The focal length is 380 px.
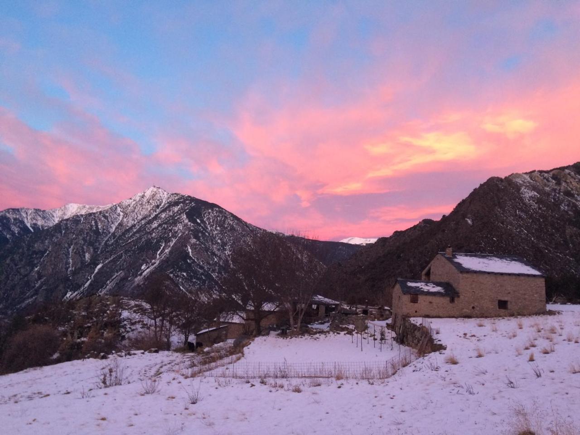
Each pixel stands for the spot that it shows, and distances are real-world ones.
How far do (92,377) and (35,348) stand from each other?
1833cm

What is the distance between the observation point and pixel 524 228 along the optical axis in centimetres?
7369

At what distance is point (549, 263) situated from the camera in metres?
64.9

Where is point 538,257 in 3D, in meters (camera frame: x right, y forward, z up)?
(43.09, 66.06, -6.97)

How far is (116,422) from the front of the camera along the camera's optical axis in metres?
10.5

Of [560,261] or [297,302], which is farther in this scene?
[560,261]

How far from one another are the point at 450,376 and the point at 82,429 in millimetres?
11382

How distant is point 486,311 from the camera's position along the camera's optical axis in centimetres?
3247

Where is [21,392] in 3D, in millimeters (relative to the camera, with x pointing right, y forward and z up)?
(-12761, 18078, -8303)

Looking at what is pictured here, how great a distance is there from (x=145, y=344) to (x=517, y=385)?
3167cm

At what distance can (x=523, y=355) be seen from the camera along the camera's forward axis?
549 inches

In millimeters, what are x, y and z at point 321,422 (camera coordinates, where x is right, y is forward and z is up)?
(837, 9961, -5370)

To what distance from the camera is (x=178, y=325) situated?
136 ft

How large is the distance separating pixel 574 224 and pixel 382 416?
87022 millimetres

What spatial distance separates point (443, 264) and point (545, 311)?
873 cm

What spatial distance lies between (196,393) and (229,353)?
14801 mm

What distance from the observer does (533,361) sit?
1270cm

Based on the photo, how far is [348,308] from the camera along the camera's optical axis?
1831 inches

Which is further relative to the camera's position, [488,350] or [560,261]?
[560,261]

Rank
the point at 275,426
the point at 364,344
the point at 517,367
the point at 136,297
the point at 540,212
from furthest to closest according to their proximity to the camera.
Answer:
the point at 540,212 > the point at 136,297 > the point at 364,344 > the point at 517,367 > the point at 275,426

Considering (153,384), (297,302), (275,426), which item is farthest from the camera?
(297,302)

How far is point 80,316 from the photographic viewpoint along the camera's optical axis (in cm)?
4772

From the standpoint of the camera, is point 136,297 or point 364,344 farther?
point 136,297
